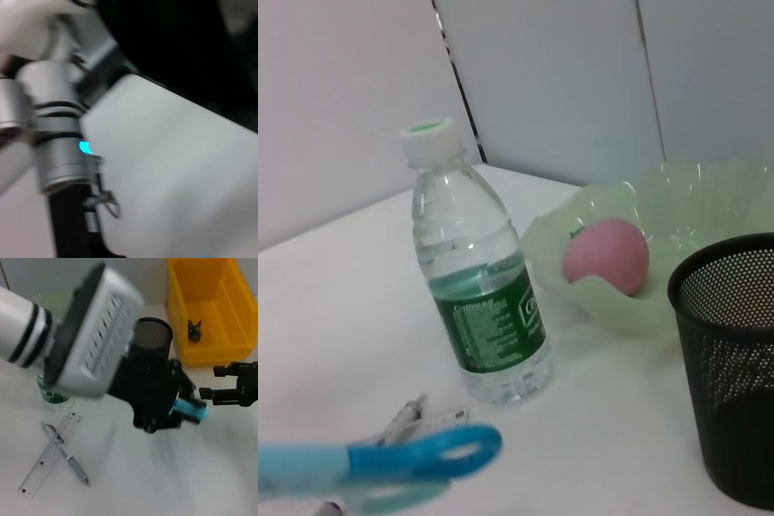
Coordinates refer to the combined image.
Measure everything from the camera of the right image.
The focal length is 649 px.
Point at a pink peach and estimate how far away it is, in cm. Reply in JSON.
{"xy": [606, 255], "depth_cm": 46.5}
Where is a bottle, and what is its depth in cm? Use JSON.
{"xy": [477, 291], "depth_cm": 37.5}
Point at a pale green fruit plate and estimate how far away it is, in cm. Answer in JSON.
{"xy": [722, 199], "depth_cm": 54.0}
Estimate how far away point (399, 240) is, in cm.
71.7
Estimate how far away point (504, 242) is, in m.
0.38
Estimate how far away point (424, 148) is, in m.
0.35
